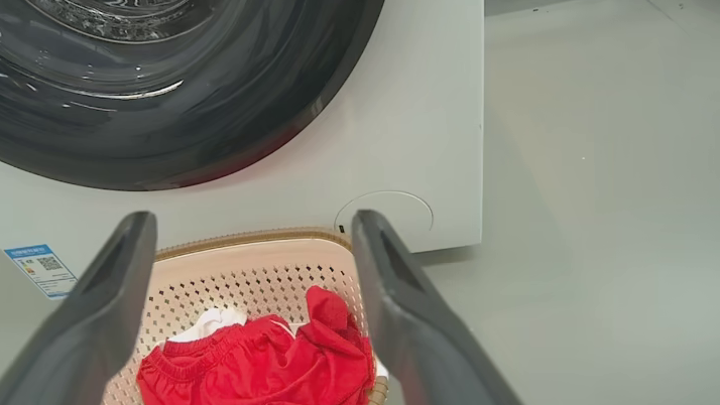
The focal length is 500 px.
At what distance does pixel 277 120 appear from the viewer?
43.9cm

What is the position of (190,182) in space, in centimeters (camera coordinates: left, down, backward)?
(17.0, -2.0, -48.0)

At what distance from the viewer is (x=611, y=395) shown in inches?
19.68

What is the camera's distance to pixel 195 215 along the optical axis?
0.548 metres

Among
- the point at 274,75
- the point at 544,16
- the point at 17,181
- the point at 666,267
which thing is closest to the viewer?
the point at 274,75

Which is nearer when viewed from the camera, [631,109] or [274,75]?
[274,75]

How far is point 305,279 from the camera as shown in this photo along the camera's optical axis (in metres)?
0.539

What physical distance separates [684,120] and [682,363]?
16.09 inches

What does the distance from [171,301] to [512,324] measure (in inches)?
15.09

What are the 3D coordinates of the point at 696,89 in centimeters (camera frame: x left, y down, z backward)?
(-50.1, -17.0, -82.8)

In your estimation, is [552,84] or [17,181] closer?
[17,181]

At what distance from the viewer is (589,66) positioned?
3.036 feet

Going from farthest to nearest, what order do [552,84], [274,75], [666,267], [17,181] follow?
[552,84]
[666,267]
[17,181]
[274,75]

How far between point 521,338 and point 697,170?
0.346 metres

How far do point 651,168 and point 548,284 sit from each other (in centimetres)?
24.6

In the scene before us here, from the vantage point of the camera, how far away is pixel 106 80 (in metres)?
0.443

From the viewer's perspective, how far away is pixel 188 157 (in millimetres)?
456

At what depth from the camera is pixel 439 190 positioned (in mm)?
559

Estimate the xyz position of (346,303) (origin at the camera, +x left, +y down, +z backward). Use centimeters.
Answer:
(1.4, 10.9, -53.5)

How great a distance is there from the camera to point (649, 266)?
0.605 metres

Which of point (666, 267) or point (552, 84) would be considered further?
point (552, 84)

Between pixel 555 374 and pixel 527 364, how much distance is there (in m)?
0.026

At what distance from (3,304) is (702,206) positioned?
999 millimetres
